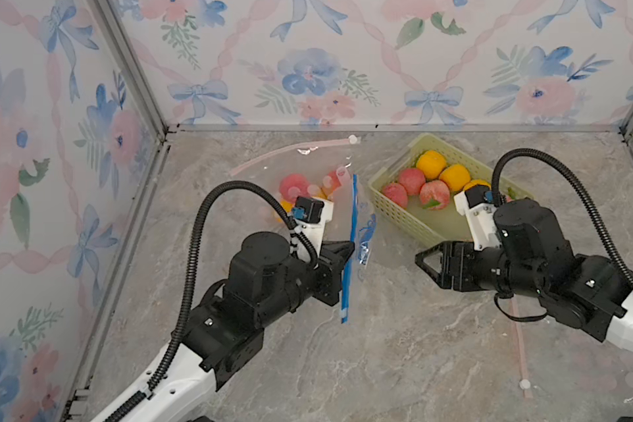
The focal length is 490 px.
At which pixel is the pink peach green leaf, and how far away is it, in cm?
(431, 192), 102.9 cm
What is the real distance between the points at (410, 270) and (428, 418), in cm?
27.3
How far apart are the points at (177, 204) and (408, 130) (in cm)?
57.0
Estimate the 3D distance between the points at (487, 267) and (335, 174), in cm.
43.7
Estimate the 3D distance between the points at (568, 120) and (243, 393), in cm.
98.1
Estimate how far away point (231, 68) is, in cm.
112.4
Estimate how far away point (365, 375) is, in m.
0.855
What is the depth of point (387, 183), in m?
1.061
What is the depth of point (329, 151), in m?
0.912
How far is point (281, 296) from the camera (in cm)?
62.1
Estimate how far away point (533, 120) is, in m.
1.255
